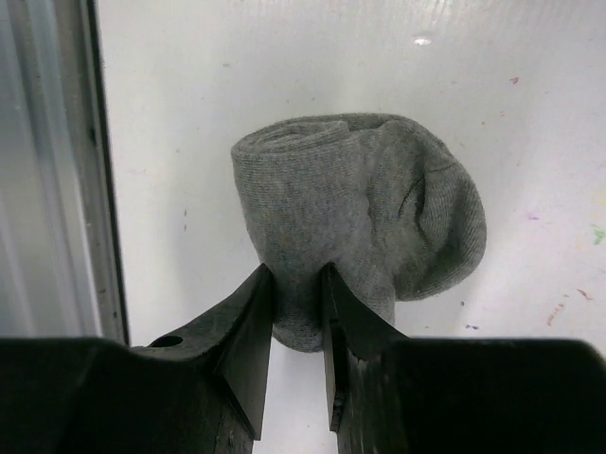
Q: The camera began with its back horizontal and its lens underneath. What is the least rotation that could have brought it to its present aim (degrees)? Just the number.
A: 28
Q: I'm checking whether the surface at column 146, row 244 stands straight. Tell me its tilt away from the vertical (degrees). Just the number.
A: 90
